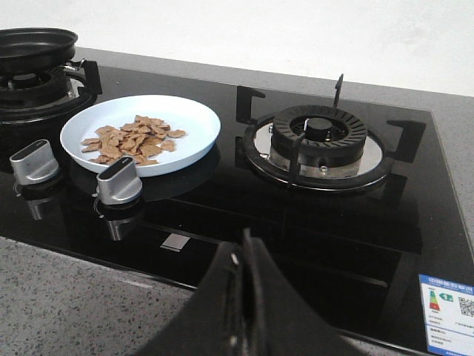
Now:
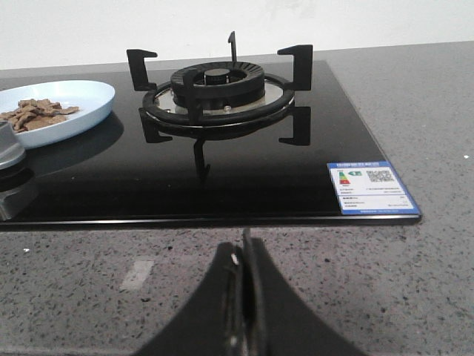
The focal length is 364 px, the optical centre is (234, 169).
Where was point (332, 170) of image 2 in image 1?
[423, 285]
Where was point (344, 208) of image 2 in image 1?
[430, 344]
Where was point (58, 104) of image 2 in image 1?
[168, 126]
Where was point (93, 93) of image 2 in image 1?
[200, 118]
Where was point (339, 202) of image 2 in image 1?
[426, 333]
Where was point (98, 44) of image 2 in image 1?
[203, 44]
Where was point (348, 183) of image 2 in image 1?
[438, 309]
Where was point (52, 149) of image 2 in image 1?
[162, 180]
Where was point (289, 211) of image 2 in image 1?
[375, 329]
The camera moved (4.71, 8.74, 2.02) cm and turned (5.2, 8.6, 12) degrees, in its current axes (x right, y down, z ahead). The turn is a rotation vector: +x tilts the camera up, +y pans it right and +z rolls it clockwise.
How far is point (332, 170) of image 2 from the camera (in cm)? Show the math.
In image 1: (423, 285)
Lens distortion: small
Without the rotation = (423, 285) rotated by (-5.2, -8.6, -12) degrees = (385, 278)
Shift in y = 278 − 170 = 108 px
Pixels from centre = 278 − 169 = 109 px
Depth = (focal length × move down − pixels from centre × move ahead) / shift = (364 × 8.74 − 109 × 2.02) / 108 = (3181.36 − 220.18) / 108 = 2961.18 / 108 = 27.4 cm
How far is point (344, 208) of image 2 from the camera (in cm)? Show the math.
In image 1: (430, 344)
Lens distortion: small
Without the rotation = (430, 344) rotated by (-5.2, -8.6, -12) degrees = (405, 333)
Shift in y = 333 − 208 = 125 px
Pixels from centre = 333 − 169 = 164 px
Depth = (focal length × move down − pixels from centre × move ahead) / shift = (364 × 8.74 − 164 × 2.02) / 125 = (3181.36 − 331.28) / 125 = 2850.08 / 125 = 22.8 cm
